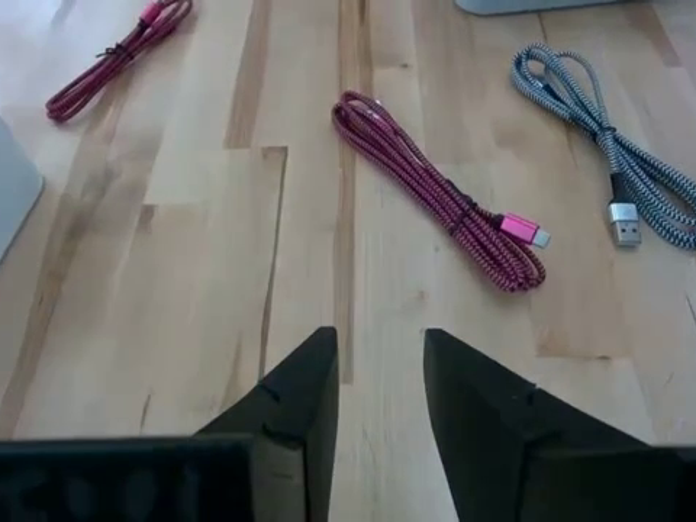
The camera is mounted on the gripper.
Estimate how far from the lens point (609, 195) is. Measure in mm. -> 268 millimeters
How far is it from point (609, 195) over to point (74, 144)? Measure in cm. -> 34.3 centimeters
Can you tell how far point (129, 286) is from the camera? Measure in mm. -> 257 millimeters
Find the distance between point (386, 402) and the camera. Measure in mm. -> 216 millimeters
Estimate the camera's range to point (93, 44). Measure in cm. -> 37.7 centimeters
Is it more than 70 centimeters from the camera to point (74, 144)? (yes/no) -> no
